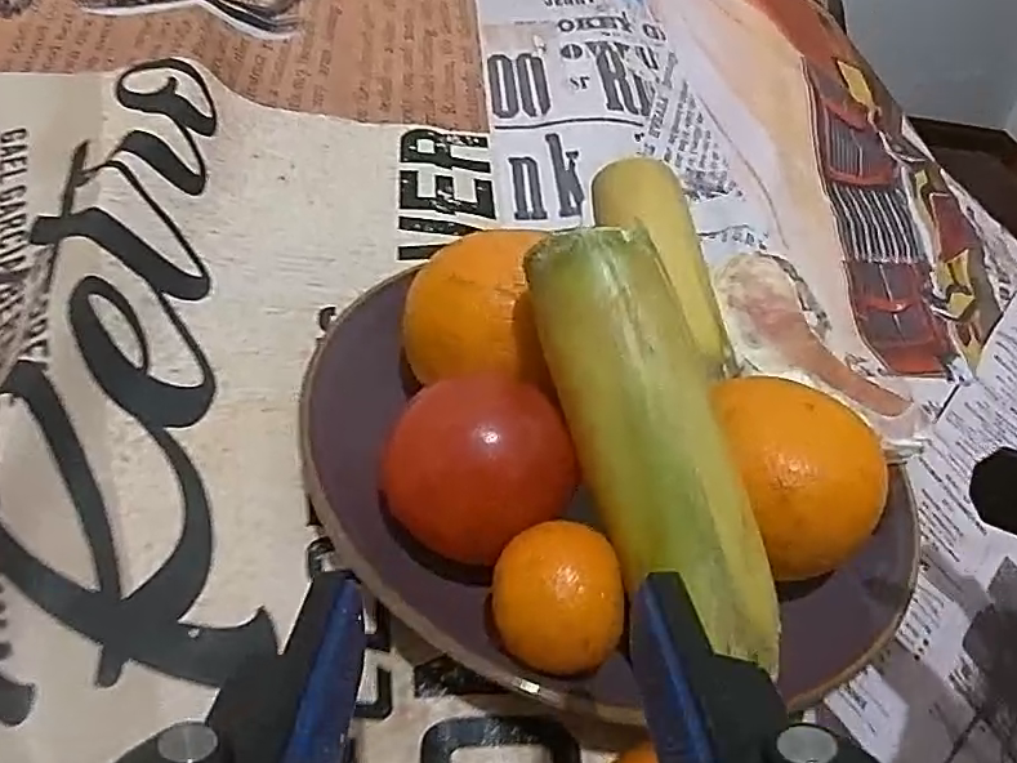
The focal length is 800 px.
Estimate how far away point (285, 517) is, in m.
0.210
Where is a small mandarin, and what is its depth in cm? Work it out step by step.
Pixel: (560, 597)
Edges: (556, 521), (556, 677)
Size in the image = 677 - 521 = 156 px
Real size: about 3.4 cm
Depth = focal length * real size / size in the image = 800 * 3.4 / 156 = 17.4 cm
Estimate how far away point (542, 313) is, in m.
0.185
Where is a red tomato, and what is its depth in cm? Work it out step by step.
Pixel: (478, 468)
Edges: (397, 523), (554, 406)
Size in the image = sqrt((554 - 397)^2 + (523 - 406)^2) = 196 px
Real size: about 4.6 cm
Depth = focal length * real size / size in the image = 800 * 4.6 / 196 = 18.8 cm
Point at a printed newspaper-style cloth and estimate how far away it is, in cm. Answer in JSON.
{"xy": [50, 337], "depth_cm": 21.3}
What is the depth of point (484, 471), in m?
0.178
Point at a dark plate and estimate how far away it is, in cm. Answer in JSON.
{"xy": [856, 614], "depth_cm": 20.2}
